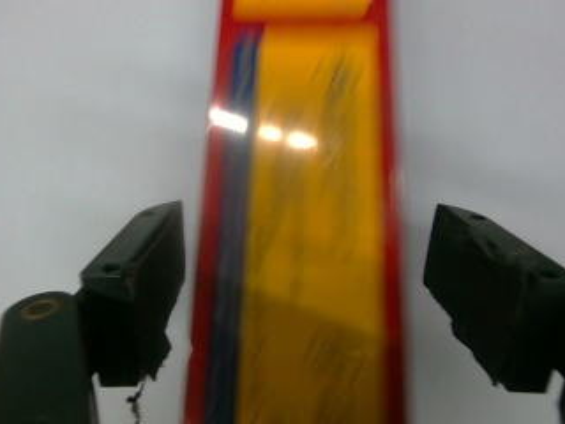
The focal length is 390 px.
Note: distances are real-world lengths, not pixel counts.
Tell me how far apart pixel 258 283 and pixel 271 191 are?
0.03m

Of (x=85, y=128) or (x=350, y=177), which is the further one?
(x=85, y=128)

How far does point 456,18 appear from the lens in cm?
18.5

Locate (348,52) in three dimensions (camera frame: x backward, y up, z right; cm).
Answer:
(-12.9, 5.4, 2.2)

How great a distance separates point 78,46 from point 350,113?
136 mm

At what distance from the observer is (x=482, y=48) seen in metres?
0.18

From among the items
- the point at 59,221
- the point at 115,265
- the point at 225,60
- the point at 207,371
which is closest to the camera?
the point at 115,265

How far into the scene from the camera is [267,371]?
107mm

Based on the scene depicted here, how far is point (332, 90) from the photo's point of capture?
12.6cm

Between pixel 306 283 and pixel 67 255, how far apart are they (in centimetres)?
10.1

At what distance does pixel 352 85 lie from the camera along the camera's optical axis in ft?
0.41

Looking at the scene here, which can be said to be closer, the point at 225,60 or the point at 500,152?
the point at 225,60

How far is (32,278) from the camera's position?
0.488 feet

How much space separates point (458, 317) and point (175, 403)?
10.6 centimetres

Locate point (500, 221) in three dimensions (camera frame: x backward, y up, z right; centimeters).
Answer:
(-16.1, -0.4, 9.0)

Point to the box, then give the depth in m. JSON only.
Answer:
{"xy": [309, 246], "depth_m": 0.115}

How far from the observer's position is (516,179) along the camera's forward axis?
0.17m

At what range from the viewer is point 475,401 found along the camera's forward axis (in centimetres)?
14.4
